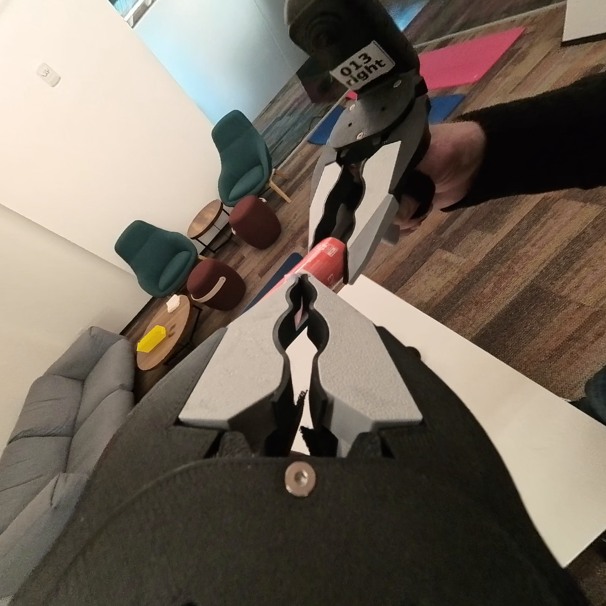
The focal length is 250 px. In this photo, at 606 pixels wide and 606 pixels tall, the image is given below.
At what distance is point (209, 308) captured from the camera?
290.7cm

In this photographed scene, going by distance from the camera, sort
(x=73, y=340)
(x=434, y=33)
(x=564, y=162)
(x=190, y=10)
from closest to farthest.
1. (x=564, y=162)
2. (x=190, y=10)
3. (x=434, y=33)
4. (x=73, y=340)

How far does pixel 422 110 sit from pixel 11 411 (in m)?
4.102

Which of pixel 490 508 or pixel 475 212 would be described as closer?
pixel 490 508

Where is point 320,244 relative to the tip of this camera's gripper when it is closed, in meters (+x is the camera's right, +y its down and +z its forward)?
(0.013, -0.027, 0.032)

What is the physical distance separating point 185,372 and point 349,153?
20.8cm

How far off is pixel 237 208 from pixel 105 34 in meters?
1.865

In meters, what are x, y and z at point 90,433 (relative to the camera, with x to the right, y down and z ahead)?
(-1.872, 1.148, 2.236)

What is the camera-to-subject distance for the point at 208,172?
3196 mm

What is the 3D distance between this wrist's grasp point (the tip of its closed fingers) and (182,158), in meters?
3.617

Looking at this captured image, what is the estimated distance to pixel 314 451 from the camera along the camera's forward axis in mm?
643

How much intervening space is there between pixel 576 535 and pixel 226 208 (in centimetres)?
381.7

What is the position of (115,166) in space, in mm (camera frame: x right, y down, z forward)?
(-2049, -1487, 2776)

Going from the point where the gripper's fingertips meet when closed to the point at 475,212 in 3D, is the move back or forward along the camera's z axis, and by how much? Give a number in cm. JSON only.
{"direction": "forward", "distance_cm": 142.2}

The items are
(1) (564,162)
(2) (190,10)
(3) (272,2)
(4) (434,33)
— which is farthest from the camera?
(4) (434,33)

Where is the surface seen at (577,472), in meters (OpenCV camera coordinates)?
(0.465, 0.287, 0.431)

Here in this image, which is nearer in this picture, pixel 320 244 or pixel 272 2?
pixel 320 244

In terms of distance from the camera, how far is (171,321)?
2487 millimetres

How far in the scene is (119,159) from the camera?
276.2cm

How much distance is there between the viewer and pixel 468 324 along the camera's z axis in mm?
1299

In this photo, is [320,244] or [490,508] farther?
[320,244]

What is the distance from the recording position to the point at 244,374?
0.075 m

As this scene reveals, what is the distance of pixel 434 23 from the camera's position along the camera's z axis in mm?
3054

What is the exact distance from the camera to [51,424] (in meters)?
2.438

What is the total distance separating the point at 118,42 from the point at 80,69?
0.433 meters

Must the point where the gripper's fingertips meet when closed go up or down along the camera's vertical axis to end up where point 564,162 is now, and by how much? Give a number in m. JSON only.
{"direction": "up", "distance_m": 0.107}

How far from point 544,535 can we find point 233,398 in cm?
65.3
